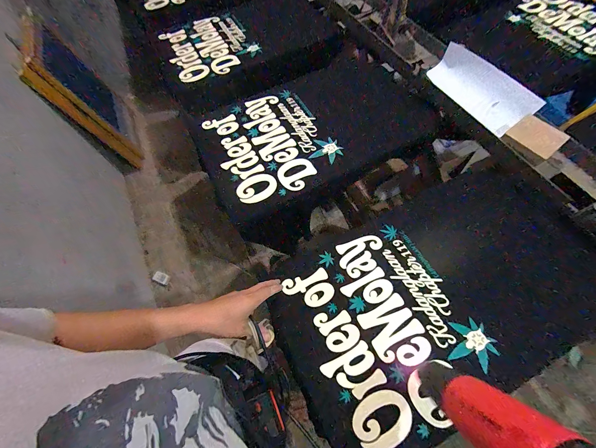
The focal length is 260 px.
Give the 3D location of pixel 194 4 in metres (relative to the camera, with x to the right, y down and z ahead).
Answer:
(-0.488, -1.034, 1.233)

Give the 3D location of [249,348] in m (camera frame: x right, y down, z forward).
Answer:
(-0.089, 0.228, 0.477)

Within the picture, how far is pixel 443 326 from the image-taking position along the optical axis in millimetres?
514

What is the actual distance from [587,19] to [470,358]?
4.363 ft

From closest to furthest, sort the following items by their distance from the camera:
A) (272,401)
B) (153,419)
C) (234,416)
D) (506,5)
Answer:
(153,419)
(234,416)
(272,401)
(506,5)

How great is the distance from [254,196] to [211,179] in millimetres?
131

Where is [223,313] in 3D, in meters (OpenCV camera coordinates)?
(-0.120, 0.143, 0.417)

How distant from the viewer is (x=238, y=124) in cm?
80.6

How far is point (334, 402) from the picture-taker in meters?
0.465

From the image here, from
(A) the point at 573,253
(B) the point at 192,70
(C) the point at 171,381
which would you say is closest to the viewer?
(C) the point at 171,381

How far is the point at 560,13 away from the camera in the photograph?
97.8cm

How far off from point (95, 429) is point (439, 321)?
542 millimetres

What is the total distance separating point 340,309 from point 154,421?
1.191 ft

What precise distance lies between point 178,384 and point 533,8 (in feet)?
5.313

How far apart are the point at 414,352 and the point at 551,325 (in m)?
0.273

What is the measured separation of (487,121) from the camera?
79.2 centimetres

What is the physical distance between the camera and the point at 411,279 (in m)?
0.558

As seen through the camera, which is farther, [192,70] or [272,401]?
[192,70]

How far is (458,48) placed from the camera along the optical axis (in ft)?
2.624

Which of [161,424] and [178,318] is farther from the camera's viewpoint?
[178,318]

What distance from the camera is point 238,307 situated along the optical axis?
0.427 meters

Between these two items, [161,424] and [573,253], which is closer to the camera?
[161,424]

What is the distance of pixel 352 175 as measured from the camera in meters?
0.720
